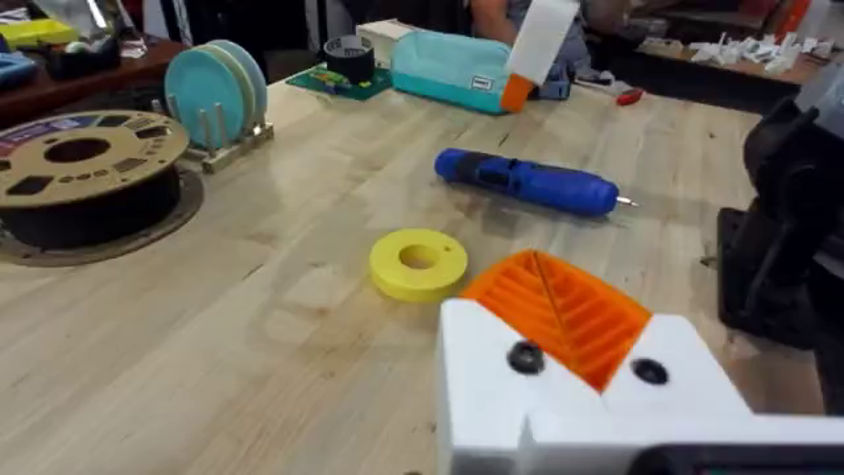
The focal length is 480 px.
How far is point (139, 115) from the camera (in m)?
0.537
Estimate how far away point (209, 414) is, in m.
0.315
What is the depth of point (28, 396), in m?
0.320
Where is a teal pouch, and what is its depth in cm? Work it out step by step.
Position in the image: (446, 66)
Edges: (445, 101), (455, 35)
Size in the image = √((455 - 445)² + (101 - 35)²) = 67 px
Physical size ≈ 10.2 cm
Depth = focal length × physical size / size in the image = 480 × 10.2 / 67 = 73.1 cm
